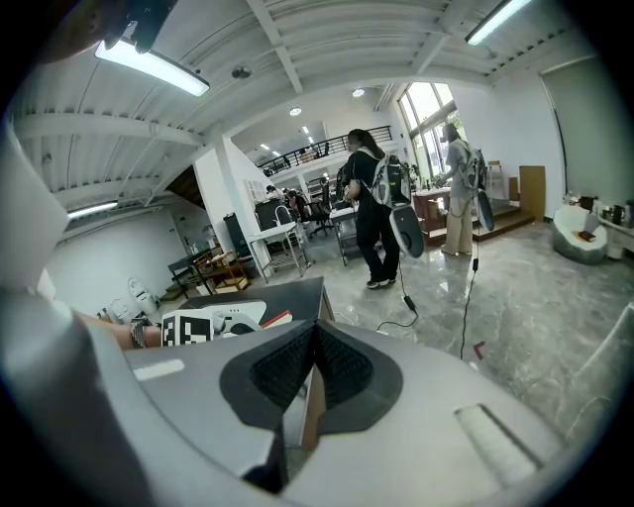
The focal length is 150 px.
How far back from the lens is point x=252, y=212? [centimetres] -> Maybe 254.2 cm.
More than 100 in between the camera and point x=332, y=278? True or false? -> false
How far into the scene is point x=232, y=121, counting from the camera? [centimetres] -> Somewhere near 180.9 cm.
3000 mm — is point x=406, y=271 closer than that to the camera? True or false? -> true
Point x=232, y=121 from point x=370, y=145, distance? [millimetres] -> Around 2304 mm, point to point.
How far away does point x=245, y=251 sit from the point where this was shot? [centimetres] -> Approximately 297.4 cm.
